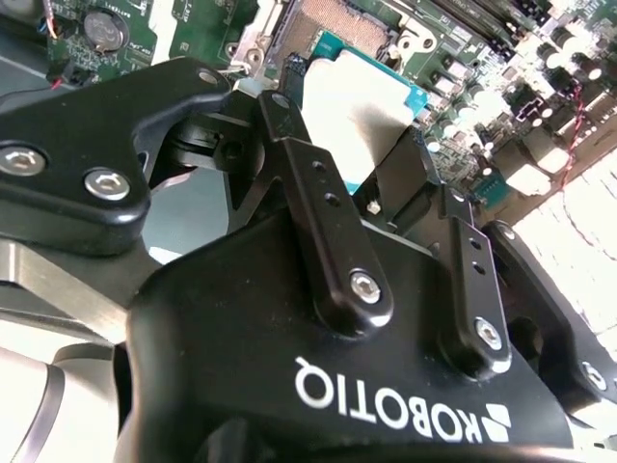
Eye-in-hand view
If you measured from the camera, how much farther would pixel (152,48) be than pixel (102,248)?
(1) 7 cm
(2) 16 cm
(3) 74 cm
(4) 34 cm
(2) 16 cm
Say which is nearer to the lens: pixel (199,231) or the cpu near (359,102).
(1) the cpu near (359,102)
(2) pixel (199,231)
(1) the cpu near (359,102)
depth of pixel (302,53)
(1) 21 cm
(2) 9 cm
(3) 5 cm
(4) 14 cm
(1) 21 cm
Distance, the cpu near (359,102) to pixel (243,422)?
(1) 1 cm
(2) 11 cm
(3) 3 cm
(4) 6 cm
(2) 11 cm
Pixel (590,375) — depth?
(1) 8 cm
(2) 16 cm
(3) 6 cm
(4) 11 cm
(1) 8 cm
